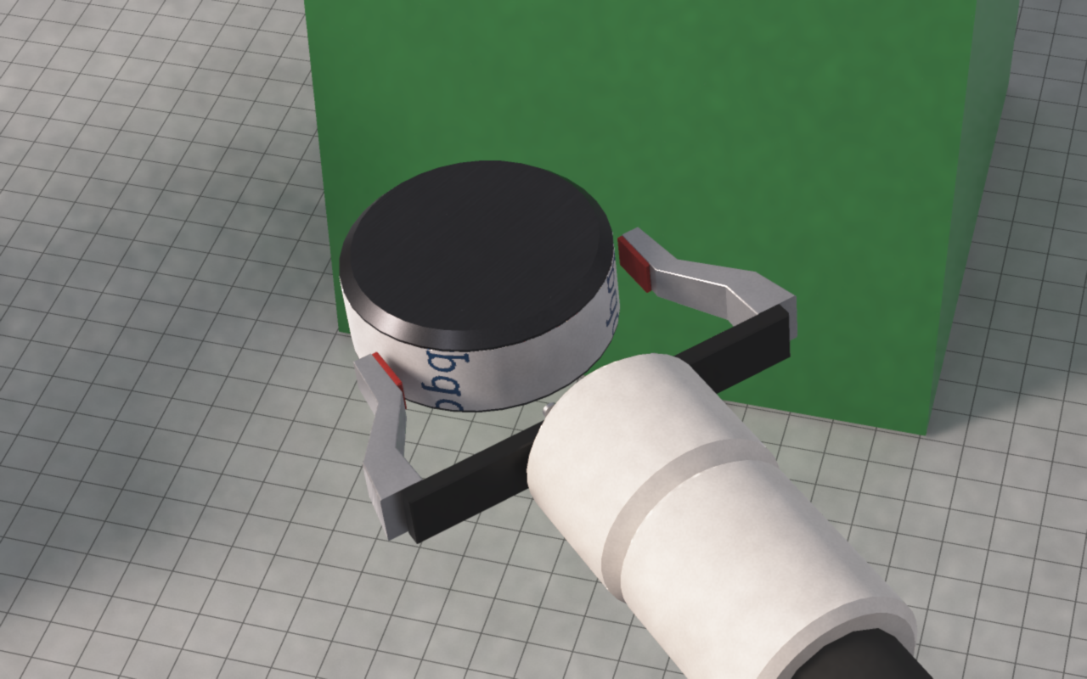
Operator: Guess how far the can at x=481, y=284 is from the lens. Use millimetres. Return JSON.
Robot: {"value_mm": 765}
Operator: Estimate depth: point x=459, y=457. Use millimetres. Return JSON.
Robot: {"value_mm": 1794}
Operator: Please estimate how far the can at x=481, y=284 lies from point x=434, y=349. Use millimetres. Return JSON.
Robot: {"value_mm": 26}
Operator: Between point x=746, y=324 and point x=385, y=530, what's the distance? Use millimetres. Return JSON.
Robot: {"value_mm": 124}
Operator: Based on this photo, what's the distance between point x=1004, y=135 and point x=1005, y=199? Use millimetres. Return JSON.
Robot: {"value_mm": 79}
Operator: For the log: distance between point x=459, y=457 and point x=520, y=285? Use millimetres. Return JSON.
Robot: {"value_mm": 1037}
Operator: Estimate the distance from the camera to point x=520, y=285. Use millimetres. Return JSON.
Robot: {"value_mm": 763}
Operator: How far away from the viewer does point x=385, y=530 sit? Use millimetres. Return JSON.
Robot: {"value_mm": 727}
